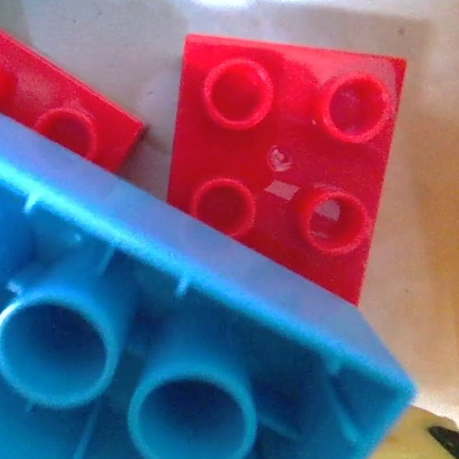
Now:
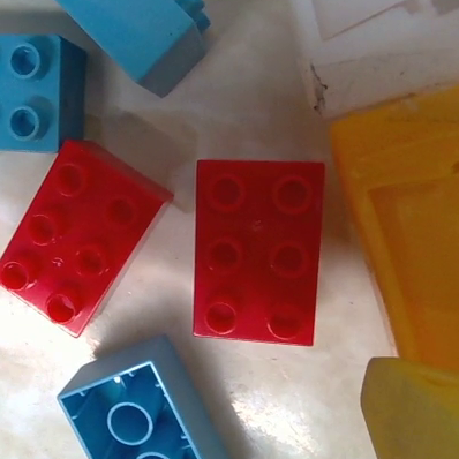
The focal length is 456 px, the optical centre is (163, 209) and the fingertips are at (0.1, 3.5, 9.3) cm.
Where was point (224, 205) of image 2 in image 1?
[230, 119]
